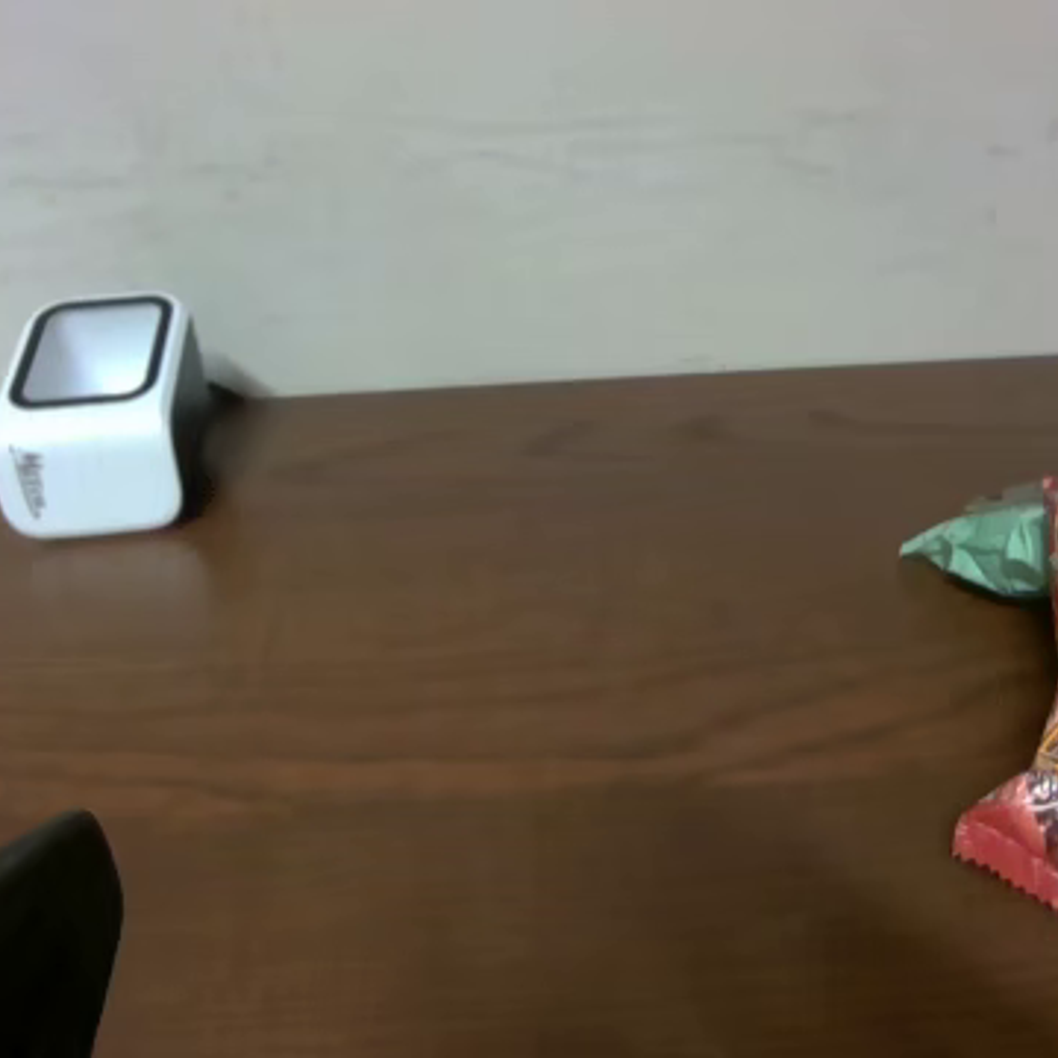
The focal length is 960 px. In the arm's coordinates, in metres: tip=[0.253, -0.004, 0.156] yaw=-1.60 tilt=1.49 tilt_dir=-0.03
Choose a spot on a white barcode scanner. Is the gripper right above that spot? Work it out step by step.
White barcode scanner: pixel (98, 412)
Where the gripper would land: below the picture
Gap right in the picture ≈ -0.218 m
Gap up in the picture ≈ 0.337 m
Picture right, in the arm's axes = (cos(yaw), sin(yaw)) = (cos(-1.60), sin(-1.60)) = (-0.029, -1.000)
Picture up, in the arm's axes = (-sin(yaw), cos(yaw)) = (1.000, -0.029)
Move = gap right × picture right + gap up × picture up = -0.218 × (-0.029, -1.000) + 0.337 × (1.000, -0.029) = (0.343, 0.208) m
Target = tip + move = (0.253, -0.004) + (0.343, 0.208) = (0.596, 0.204) m
Length of the move = √(0.343² + 0.208²) = 0.401 m
Lined up (within 0.02 m)? 0.401 ≥ 0.02, so no
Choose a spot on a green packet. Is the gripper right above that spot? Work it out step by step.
Green packet: pixel (988, 545)
Where the gripper would land: below the picture
Gap right in the picture ≈ 0.167 m
Gap up in the picture ≈ 0.270 m
Picture right, in the arm's axes = (cos(yaw), sin(yaw)) = (cos(-1.60), sin(-1.60)) = (-0.029, -1.000)
Picture up, in the arm's axes = (-sin(yaw), cos(yaw)) = (1.000, -0.029)
Move = gap right × picture right + gap up × picture up = 0.167 × (-0.029, -1.000) + 0.270 × (1.000, -0.029) = (0.265, -0.175) m
Target = tip + move = (0.253, -0.004) + (0.265, -0.175) = (0.518, -0.179) m
Length of the move = √(0.265² + (-0.175)²) = 0.318 m
Lined up (within 0.02 m)? 0.318 ≥ 0.02, so no
